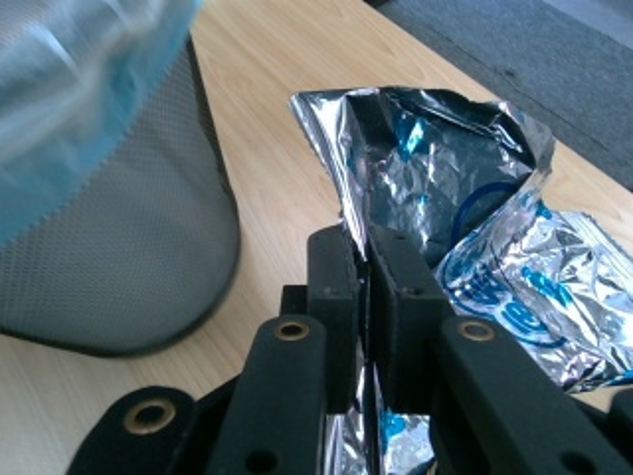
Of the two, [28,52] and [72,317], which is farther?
[72,317]

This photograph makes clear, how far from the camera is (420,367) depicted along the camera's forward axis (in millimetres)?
78

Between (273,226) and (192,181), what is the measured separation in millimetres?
140

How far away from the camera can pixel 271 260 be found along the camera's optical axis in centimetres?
38.2

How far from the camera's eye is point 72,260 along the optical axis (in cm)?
22.3

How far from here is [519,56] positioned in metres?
1.36

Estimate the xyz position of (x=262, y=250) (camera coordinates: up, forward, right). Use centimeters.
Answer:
(-1.2, 38.7, -4.9)

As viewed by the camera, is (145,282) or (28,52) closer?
(28,52)

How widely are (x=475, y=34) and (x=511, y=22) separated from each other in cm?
14.0

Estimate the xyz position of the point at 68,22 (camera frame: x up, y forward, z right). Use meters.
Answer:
(0.061, 0.121, -0.070)

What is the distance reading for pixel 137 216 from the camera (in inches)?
9.22

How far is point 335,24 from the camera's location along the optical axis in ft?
1.74

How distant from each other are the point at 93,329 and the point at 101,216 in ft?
0.36

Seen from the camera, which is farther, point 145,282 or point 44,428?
point 44,428

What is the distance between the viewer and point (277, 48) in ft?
1.68

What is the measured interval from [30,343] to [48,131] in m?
0.30

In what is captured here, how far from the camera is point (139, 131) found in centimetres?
20.4

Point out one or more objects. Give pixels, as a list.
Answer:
- crumpled foil wrapper (495, 260)
